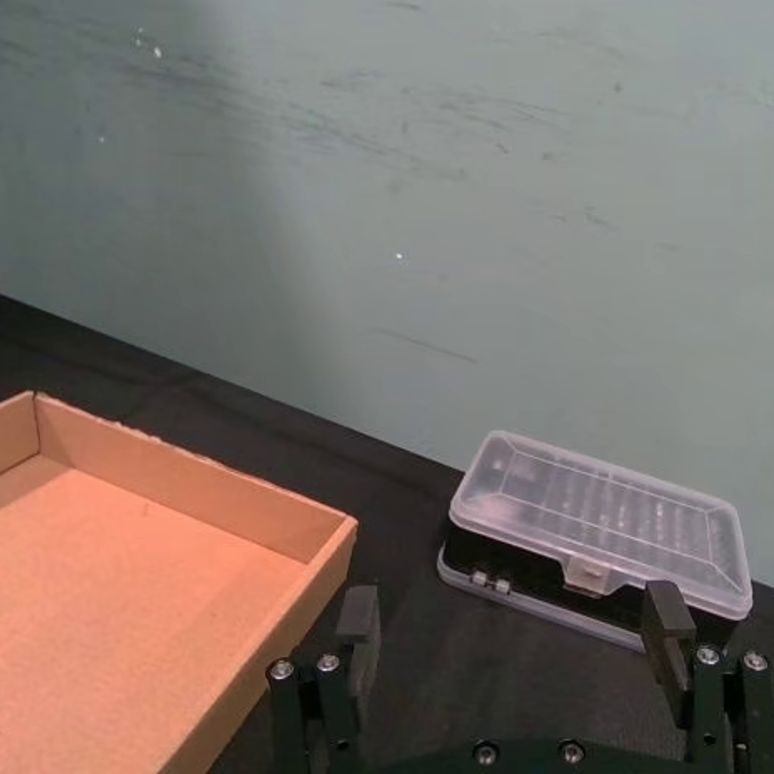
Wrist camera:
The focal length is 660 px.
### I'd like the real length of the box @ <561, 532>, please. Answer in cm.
About 15.5 centimeters, I think.

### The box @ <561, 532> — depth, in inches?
The depth is 13.4 inches.

